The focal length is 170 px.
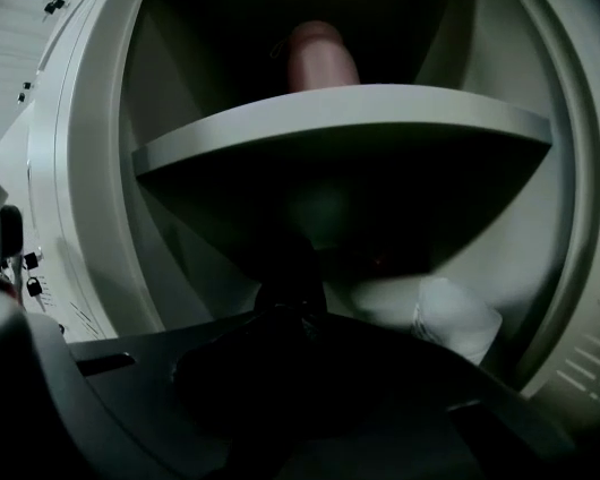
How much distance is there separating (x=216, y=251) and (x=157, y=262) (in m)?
0.080

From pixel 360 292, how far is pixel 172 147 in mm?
307

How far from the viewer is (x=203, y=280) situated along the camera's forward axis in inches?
6.46

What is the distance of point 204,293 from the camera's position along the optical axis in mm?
164

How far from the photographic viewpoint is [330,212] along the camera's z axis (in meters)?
0.425

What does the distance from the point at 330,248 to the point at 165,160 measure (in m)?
0.420

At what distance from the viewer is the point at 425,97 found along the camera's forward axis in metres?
0.058

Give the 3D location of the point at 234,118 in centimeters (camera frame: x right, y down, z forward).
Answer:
(-3.3, -6.2, 7.0)

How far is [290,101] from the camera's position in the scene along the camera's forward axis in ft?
0.218

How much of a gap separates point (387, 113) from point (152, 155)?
0.460 feet

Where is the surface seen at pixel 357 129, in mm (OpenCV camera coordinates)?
(30, -56, 76)

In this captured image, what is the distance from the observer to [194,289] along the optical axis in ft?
0.491

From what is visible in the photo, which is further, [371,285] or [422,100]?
[371,285]

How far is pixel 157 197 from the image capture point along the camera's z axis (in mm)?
110

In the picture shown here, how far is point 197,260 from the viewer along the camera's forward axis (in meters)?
0.157

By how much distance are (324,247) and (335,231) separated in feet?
0.178

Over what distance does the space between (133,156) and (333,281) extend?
33.7cm

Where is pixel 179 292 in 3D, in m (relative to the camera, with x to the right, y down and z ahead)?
(-0.107, 0.050, 0.131)

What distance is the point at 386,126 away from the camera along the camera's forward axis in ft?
0.230
